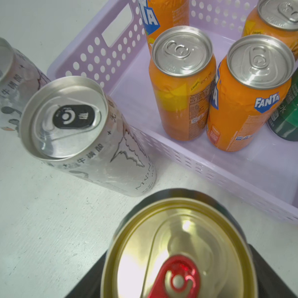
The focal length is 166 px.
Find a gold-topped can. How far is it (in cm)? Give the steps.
Location: (176, 247)
Edge pixels: (111, 243), (247, 243)
Size in the image = 247 − 111 = 136 px
Physical size ≈ 5.4 cm
Distance from the camera = focal length × physical size ÷ size in the image = 166 × 5.4 ÷ 136 = 6.6 cm
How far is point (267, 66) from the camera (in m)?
0.136
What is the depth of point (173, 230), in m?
0.068
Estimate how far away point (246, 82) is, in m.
0.134
